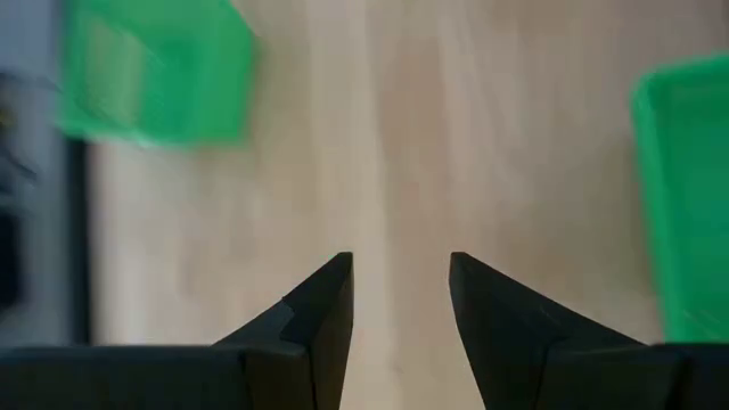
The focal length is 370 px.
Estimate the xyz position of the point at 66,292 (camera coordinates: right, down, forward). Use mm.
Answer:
(-284, 79, 344)

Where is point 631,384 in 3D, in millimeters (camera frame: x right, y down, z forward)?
(30, 20, 42)

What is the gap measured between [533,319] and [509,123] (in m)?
0.176

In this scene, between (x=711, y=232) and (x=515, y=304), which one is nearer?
(x=515, y=304)

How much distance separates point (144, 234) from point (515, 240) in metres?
0.313

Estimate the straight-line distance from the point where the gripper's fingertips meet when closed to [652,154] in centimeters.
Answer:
10.7

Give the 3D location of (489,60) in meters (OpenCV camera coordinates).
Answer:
(0.074, -0.090, 0.223)

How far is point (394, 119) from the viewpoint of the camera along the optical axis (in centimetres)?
24.5

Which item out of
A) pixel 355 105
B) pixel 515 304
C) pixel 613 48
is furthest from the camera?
pixel 355 105

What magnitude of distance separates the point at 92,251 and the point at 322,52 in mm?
292

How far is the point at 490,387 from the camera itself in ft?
0.258

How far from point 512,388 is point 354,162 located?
20.0 centimetres

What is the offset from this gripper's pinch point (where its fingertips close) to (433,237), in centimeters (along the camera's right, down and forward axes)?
(3.1, -0.1, 12.3)

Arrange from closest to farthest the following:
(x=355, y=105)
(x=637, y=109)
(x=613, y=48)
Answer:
(x=637, y=109)
(x=613, y=48)
(x=355, y=105)

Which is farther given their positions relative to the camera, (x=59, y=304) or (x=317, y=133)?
(x=59, y=304)

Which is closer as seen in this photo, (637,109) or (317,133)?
(637,109)

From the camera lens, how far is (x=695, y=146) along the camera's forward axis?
18.0 cm

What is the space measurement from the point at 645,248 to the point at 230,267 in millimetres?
275

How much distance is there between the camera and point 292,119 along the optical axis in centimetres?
27.5

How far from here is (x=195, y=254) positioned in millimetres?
308

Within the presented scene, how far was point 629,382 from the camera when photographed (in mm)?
42

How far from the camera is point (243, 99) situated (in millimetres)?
283

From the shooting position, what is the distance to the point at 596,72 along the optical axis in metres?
0.201

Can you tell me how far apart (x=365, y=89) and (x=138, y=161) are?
23.0 cm

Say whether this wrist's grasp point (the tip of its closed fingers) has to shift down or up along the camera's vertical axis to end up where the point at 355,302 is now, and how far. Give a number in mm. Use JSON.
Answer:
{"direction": "down", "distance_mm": 44}

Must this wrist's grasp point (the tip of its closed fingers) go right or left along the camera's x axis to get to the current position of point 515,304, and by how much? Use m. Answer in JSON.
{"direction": "right", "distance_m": 0.019}

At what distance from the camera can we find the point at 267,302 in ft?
0.915
